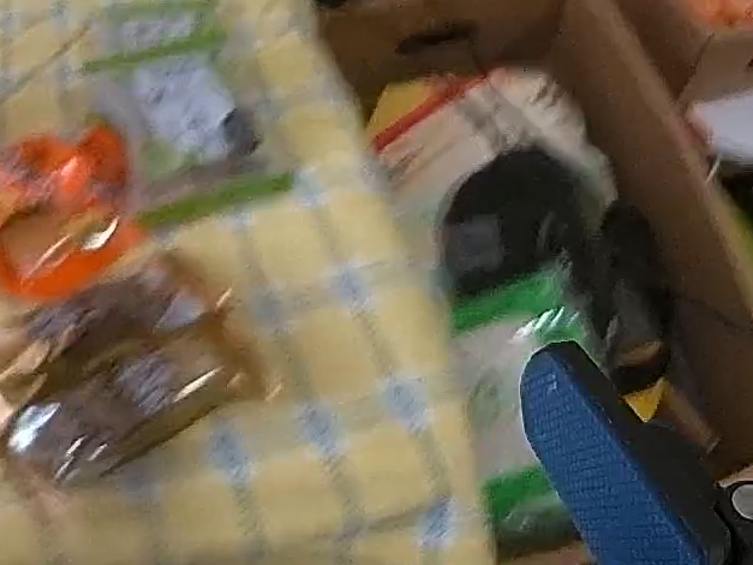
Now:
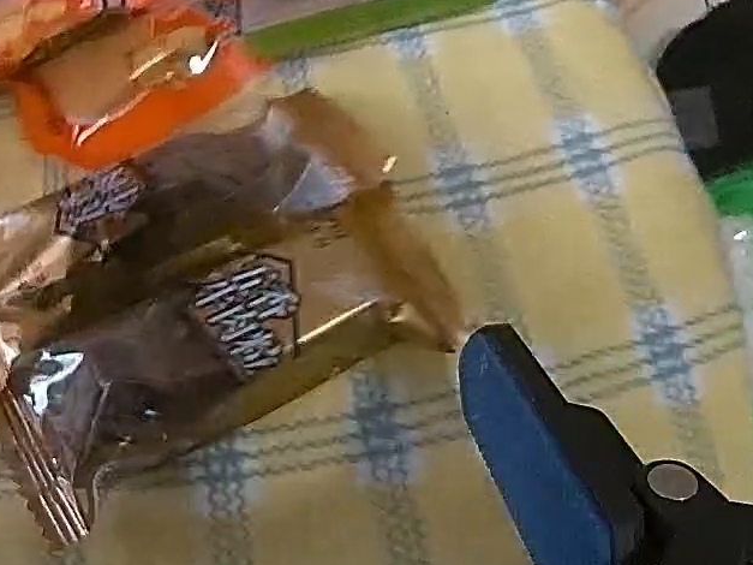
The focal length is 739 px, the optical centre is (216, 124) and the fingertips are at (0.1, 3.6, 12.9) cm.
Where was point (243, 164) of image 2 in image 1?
[139, 298]
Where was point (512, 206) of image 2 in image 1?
[302, 318]
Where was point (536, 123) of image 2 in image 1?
[318, 266]
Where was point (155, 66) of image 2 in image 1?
[76, 234]
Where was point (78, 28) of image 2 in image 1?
[25, 209]
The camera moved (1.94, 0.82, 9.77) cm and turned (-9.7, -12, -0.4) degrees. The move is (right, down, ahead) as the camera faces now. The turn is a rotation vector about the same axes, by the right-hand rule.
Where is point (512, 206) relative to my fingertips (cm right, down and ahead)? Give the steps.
Same point in image 1: (302, 318)
Lens distortion: too large to triangulate
Depth ≈ 14.6 cm
Right of the camera ≈ 6.2 cm
Down from the camera ≈ 1.7 cm
From the fingertips = (right, down, depth) - fingertips = (6.2, 1.7, 14.6) - (0.1, 3.6, 12.9) = (6.1, -1.9, 1.7) cm
Is that point where the fingertips would close? no
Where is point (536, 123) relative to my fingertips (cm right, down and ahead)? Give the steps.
Same point in image 1: (318, 266)
Lens distortion: too large to triangulate
Depth ≈ 15.6 cm
Right of the camera ≈ 7.2 cm
Down from the camera ≈ 0.0 cm
From the fingertips = (right, down, depth) - fingertips = (7.2, 0.0, 15.6) - (0.1, 3.6, 12.9) = (7.1, -3.6, 2.7) cm
Is that point where the fingertips would close? no
